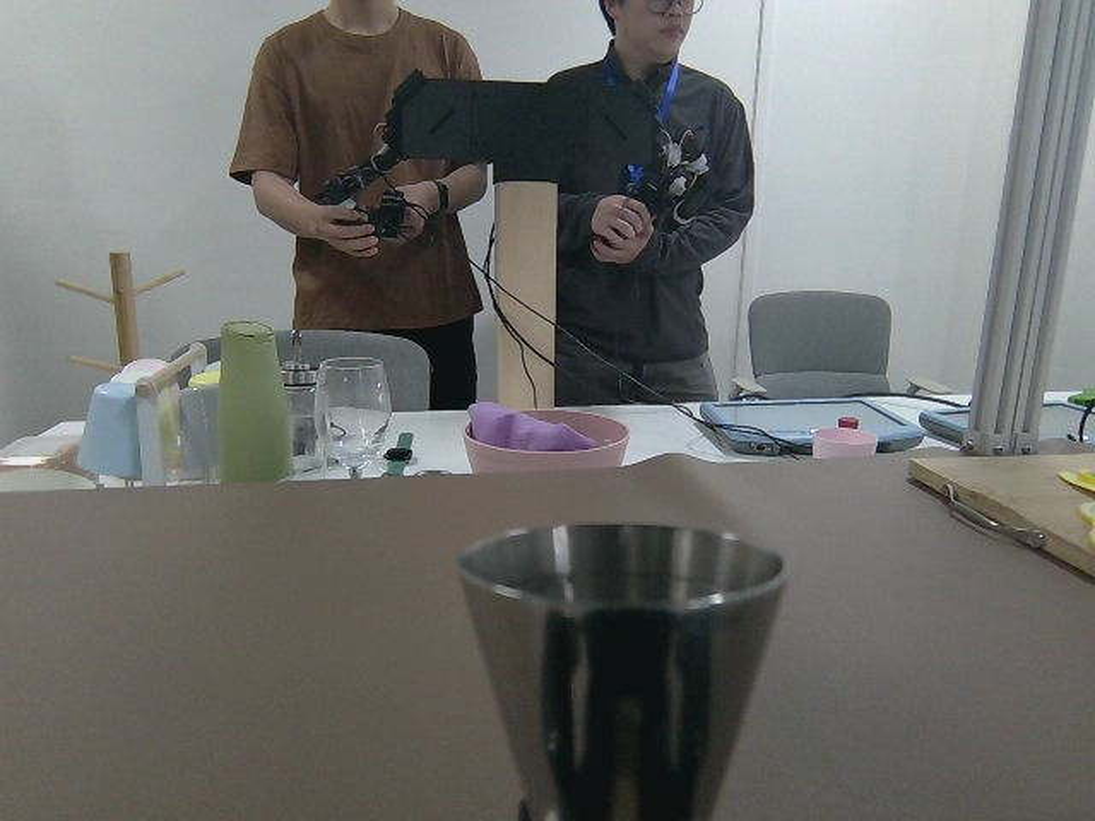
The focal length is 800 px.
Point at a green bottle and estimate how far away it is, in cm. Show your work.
Position in the image: (252, 411)
Endpoints: (219, 403), (285, 400)
Size in pixels = √((285 - 219)² + (403 - 400)²) = 66 px
True size ≈ 6.0 cm
Distance from the camera = focal length × true size / size in pixels = 800 × 6.0 / 66 = 72.7 cm
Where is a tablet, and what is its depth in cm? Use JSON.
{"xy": [758, 426], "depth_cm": 123.4}
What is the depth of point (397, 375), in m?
1.43
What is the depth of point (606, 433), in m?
0.98
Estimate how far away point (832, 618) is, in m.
0.48
